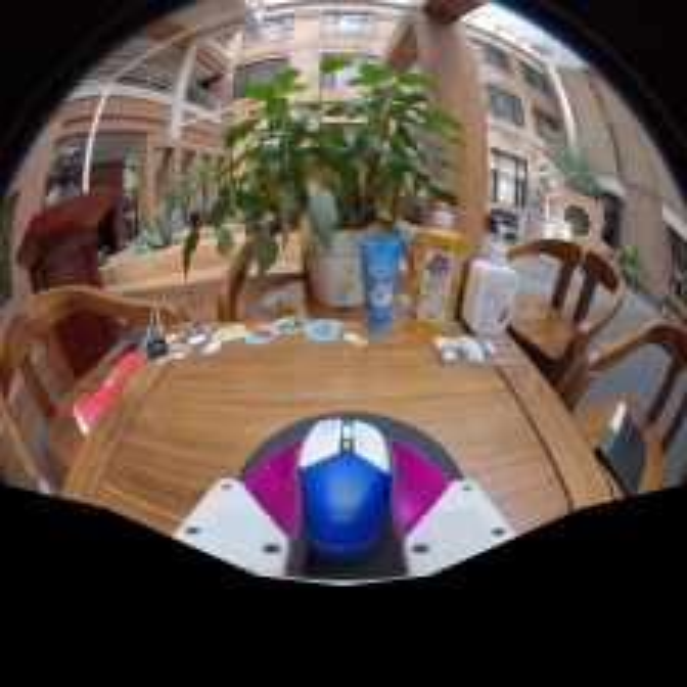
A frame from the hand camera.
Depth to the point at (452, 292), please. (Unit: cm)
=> 39.8 centimetres or so.
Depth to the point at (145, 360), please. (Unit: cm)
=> 37.2 centimetres or so.
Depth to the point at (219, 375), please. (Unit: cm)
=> 35.0 centimetres or so.
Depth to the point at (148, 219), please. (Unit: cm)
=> 372.0 centimetres or so.
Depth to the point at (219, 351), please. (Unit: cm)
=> 40.2 centimetres or so.
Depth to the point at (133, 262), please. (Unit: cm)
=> 171.2 centimetres or so.
